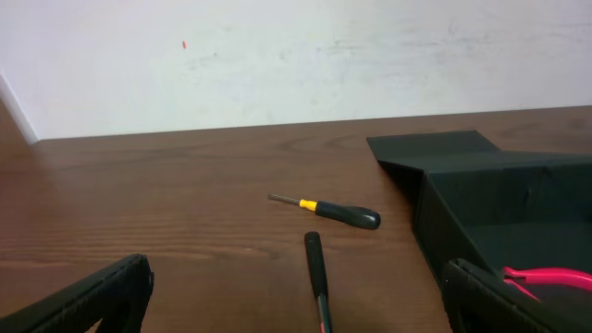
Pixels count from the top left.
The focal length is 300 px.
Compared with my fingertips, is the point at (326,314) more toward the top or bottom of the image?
Bottom
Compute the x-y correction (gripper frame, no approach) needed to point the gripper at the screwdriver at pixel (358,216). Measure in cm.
Right: 6.8 cm, down: 13.1 cm
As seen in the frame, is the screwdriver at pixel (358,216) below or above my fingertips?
Above
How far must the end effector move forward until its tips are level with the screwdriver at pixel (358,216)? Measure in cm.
21.4 cm
